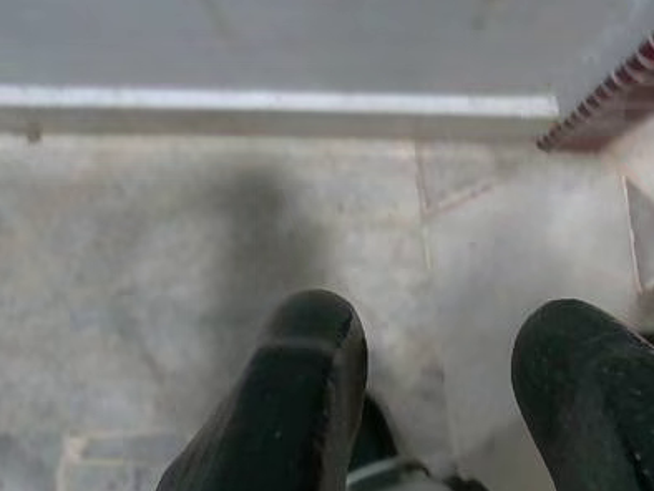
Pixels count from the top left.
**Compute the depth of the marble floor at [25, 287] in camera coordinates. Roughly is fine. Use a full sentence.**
The estimated depth of the marble floor at [25, 287] from the camera is 69 centimeters.

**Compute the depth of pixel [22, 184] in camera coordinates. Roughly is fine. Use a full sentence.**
The estimated depth of pixel [22, 184] from the camera is 70 centimeters.

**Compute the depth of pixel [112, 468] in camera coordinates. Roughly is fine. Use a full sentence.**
The estimated depth of pixel [112, 468] from the camera is 67 centimeters.

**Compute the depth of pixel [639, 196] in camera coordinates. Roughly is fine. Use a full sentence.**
The estimated depth of pixel [639, 196] from the camera is 67 centimeters.

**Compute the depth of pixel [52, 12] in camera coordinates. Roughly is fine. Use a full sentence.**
The estimated depth of pixel [52, 12] from the camera is 46 centimeters.

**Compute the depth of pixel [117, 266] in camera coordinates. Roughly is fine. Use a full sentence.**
The estimated depth of pixel [117, 266] from the camera is 69 centimeters.

